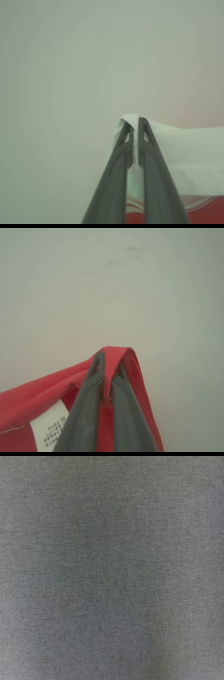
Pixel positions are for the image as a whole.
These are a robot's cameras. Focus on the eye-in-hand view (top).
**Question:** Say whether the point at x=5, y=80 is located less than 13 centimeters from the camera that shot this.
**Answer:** nope

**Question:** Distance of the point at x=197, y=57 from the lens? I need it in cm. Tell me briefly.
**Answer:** The range from the camera to the point at x=197, y=57 is 27.5 centimeters.

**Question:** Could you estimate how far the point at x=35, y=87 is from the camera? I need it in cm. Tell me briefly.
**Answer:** Relative to the camera, the point at x=35, y=87 sits at a depth of 25.5 centimeters.

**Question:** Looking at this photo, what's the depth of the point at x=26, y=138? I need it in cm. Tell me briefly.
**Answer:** The estimated depth of the point at x=26, y=138 from the camera is 23.8 centimeters.

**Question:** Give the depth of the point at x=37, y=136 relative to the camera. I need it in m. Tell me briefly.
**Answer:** The point at x=37, y=136 appears at a camera distance of 0.241 meters.

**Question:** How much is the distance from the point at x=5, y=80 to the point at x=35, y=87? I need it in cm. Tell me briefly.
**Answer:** The point at x=5, y=80 and the point at x=35, y=87 sit about 4.3 centimeters from each other.

